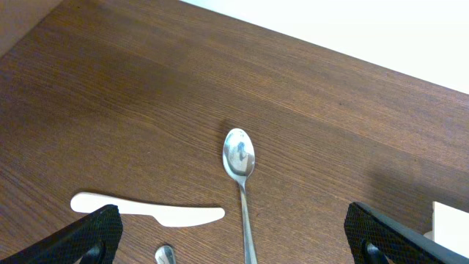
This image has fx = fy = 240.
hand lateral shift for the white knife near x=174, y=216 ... left 2.8 in
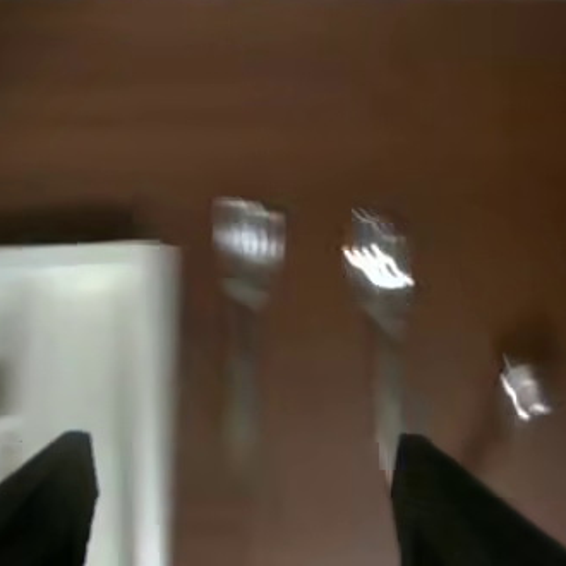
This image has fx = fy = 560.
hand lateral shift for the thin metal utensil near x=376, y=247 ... right 3.9 in
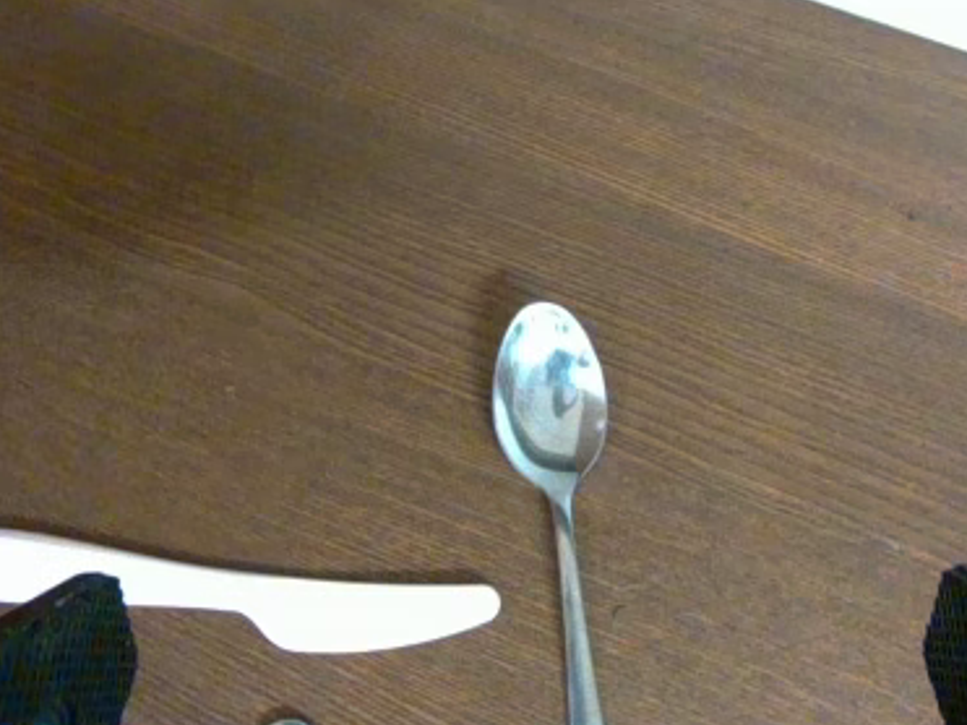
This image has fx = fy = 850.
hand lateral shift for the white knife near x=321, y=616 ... left 2.8 in
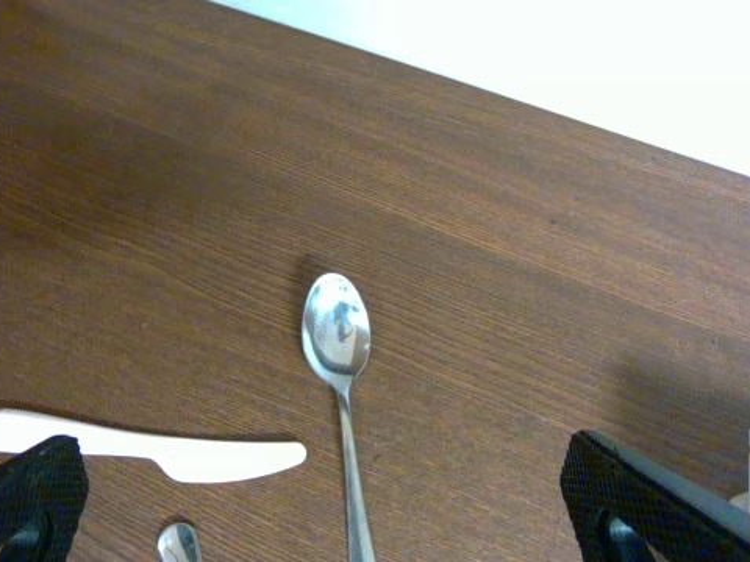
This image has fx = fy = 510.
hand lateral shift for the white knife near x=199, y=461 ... left 2.8 in
